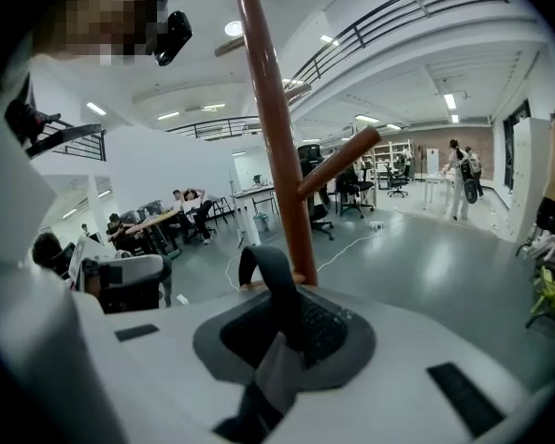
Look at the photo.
<question>From the camera, how far is the rack pole @ column 277, row 148?</question>
<answer>0.13 meters</answer>
<question>how far apart point column 206, row 234 and point column 313, row 107</question>
<answer>3.94 meters</answer>
<question>Taking 1 meter as the threshold, is point column 230, row 249 beyond it from the camera? Reply YES or NO.</question>
<answer>YES</answer>
